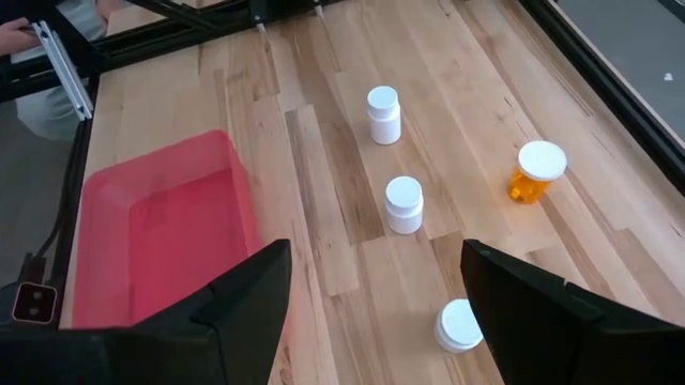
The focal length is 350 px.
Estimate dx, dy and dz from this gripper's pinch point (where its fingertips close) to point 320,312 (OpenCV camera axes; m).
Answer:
(-0.041, 0.111, 0.263)

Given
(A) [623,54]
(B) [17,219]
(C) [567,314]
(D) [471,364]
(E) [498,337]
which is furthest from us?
(A) [623,54]

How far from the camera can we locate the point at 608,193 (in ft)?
1.265

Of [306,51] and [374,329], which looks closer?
[374,329]

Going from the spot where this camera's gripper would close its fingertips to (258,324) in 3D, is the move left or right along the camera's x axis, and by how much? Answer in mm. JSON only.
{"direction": "left", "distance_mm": 30}

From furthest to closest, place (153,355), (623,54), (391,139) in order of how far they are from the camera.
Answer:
(623,54) → (391,139) → (153,355)

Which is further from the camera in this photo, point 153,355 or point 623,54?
point 623,54

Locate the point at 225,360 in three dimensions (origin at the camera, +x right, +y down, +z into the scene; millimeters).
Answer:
(-22, 30, 61)

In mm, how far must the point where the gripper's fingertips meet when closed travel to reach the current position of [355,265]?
289

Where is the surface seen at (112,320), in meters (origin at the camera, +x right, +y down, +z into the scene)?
(-0.263, 0.143, 0.384)

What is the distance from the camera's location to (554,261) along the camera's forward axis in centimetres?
36.1

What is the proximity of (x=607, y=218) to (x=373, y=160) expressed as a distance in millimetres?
270

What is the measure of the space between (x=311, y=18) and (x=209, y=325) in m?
0.645

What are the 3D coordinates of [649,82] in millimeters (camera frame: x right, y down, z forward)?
(1262, -462, 1448)

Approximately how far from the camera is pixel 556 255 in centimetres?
36.4

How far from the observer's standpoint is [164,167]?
446mm

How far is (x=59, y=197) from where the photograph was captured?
50.4 cm

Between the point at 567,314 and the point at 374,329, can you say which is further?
the point at 374,329

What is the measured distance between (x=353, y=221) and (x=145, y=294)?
263 millimetres

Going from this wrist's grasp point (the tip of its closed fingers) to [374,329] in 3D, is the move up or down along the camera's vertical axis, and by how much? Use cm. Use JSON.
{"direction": "down", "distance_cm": 12.3}

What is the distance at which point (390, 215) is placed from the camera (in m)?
0.371

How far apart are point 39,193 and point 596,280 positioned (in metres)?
0.740

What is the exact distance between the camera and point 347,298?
375mm

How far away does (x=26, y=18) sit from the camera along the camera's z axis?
546 millimetres

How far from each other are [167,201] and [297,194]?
0.597 feet

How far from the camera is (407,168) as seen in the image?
0.440 metres

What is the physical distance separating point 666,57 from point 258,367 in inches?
82.21
